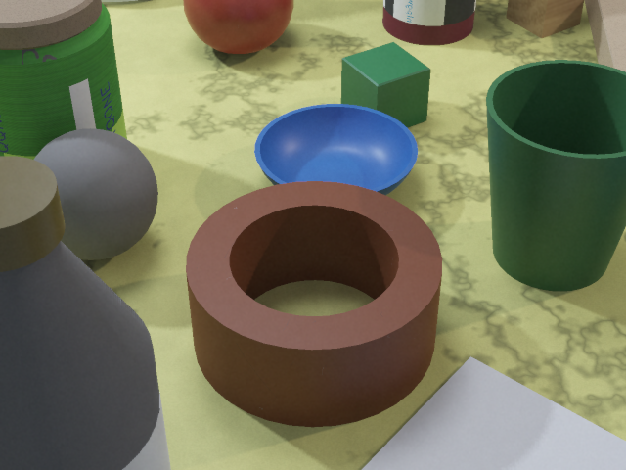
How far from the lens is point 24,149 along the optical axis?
1.764 feet

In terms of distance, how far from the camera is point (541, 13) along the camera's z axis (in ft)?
2.315

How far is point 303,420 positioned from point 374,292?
0.288 feet

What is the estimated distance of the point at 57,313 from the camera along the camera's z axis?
10.27 inches

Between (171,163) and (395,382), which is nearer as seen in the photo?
(395,382)

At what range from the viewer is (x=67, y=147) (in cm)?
49.9

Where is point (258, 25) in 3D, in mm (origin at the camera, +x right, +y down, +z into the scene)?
(-35, -134, 662)

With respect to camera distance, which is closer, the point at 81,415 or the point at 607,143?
the point at 81,415

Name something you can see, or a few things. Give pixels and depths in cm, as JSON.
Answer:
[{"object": "block", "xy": [387, 83], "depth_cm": 59.8}, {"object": "cup", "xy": [553, 190], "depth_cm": 46.8}]

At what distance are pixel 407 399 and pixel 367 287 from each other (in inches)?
2.79

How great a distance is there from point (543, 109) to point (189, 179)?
20.1cm

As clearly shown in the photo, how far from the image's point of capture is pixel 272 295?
51.4 cm

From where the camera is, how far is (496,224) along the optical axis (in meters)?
0.516

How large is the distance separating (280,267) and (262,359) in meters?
0.091

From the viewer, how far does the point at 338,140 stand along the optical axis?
0.605 m

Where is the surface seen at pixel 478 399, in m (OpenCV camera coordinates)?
(0.073, 0.073, 0.455)

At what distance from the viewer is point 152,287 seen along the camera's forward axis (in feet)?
1.703
